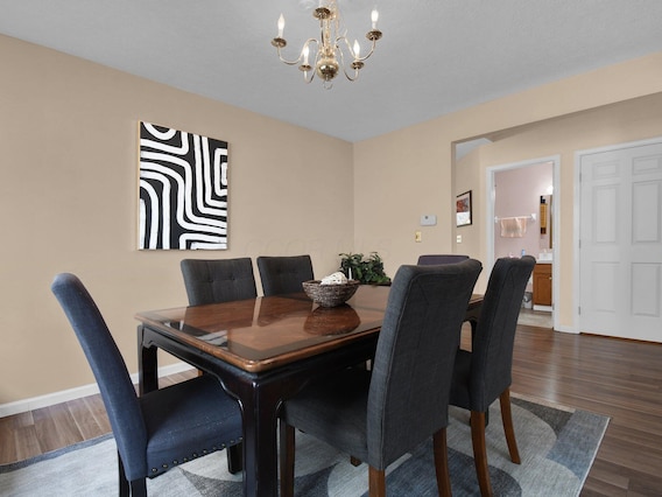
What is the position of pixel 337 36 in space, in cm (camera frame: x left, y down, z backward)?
(-4, -138, -236)

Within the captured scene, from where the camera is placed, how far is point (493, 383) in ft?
5.25

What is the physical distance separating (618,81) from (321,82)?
229 cm

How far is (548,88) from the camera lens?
10.4 feet

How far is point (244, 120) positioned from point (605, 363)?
3.97m

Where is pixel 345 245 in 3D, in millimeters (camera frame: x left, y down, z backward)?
(-179, -38, -4648)

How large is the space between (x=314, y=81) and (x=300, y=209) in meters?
1.45

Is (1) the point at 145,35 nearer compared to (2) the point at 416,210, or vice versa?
(1) the point at 145,35

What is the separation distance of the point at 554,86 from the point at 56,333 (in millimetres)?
4326

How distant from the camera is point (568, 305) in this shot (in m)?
4.38

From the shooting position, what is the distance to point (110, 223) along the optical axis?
269 centimetres

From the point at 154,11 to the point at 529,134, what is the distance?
4.40m

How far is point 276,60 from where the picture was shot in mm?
2644

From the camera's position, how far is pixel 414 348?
3.64 ft

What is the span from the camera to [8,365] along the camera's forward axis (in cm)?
227

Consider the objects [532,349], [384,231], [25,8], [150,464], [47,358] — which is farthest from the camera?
[384,231]

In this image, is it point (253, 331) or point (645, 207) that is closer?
point (253, 331)

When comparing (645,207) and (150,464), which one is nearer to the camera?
(150,464)

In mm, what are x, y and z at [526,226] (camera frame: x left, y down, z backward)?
(-3401, -378, -6459)

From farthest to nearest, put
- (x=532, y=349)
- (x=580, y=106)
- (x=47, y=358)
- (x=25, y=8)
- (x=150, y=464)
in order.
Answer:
(x=532, y=349), (x=580, y=106), (x=47, y=358), (x=25, y=8), (x=150, y=464)

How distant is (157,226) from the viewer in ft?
9.53

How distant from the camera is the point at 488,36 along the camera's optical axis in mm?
2426

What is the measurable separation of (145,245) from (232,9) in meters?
1.82
